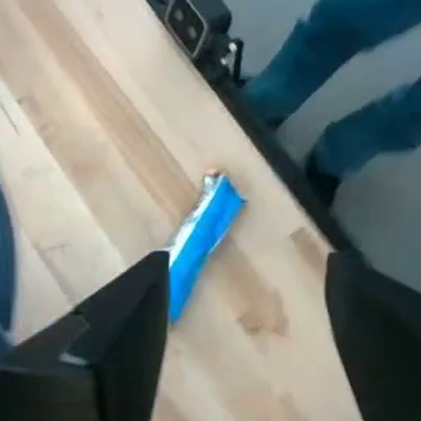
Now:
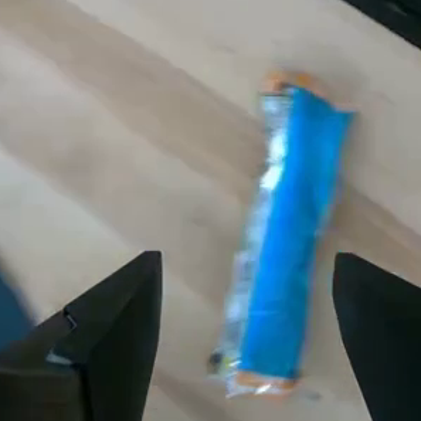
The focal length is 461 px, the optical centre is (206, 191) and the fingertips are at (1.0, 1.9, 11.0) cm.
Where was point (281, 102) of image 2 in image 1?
[214, 181]
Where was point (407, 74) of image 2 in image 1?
[276, 195]
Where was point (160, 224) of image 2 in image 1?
[123, 222]
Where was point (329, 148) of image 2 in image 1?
[229, 212]
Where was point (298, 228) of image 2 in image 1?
[202, 247]
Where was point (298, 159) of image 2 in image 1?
[213, 210]
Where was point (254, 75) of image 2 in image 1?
[202, 163]
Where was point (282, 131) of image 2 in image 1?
[210, 195]
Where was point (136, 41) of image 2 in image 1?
[146, 119]
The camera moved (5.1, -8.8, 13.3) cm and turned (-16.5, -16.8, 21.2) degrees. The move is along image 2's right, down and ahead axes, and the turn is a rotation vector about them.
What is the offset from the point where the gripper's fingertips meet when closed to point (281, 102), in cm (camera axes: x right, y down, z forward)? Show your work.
In image 1: (214, 181)
Lens distortion: small
Without the rotation = (214, 181) rotated by (16.5, 16.8, -21.2) degrees = (325, 13)
Disparity in y = 13 - 102 = -89 px
Pixels from centre = 13 - 191 = -178 px
Depth = (focal length * move down - pixels from centre * move ahead) / disparity = (461 * (-8.8) - (-178) * 13.3) / (-89) = (-4056.8 - (-2367.4)) / (-89) = -1689.4 / (-89) = 19.0 cm
Right of the camera = (x - centre x) * depth / focal length = (281 - 206) * 19.0 / 461 = 3.1 cm
Down from the camera = (y - centre y) * depth / focal length = (102 - 191) * 19.0 / 461 = -3.7 cm
Offset = (right, down, depth) - fingertips = (3.1, -3.7, 19.0) - (1.0, 1.9, 11.0) = (2.1, -5.6, 8.0) cm
Between the fingers? no
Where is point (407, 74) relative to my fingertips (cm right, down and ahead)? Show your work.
In image 1: (276, 195)
Lens distortion: small
Without the rotation = (276, 195) rotated by (16.5, 16.8, -21.2) degrees = (400, -3)
Disparity in y = -3 - 74 = -77 px
Pixels from centre = -3 - 191 = -194 px
Depth = (focal length * move down - pixels from centre * move ahead) / disparity = (461 * (-8.8) - (-194) * 13.3) / (-77) = (-4056.8 - (-2580.2)) / (-77) = -1476.6 / (-77) = 19.2 cm
Right of the camera = (x - centre x) * depth / focal length = (407 - 206) * 19.2 / 461 = 8.4 cm
Down from the camera = (y - centre y) * depth / focal length = (74 - 191) * 19.2 / 461 = -4.9 cm
Offset = (right, down, depth) - fingertips = (8.4, -4.9, 19.2) - (1.0, 1.9, 11.0) = (7.4, -6.8, 8.2) cm
Between the fingers? no
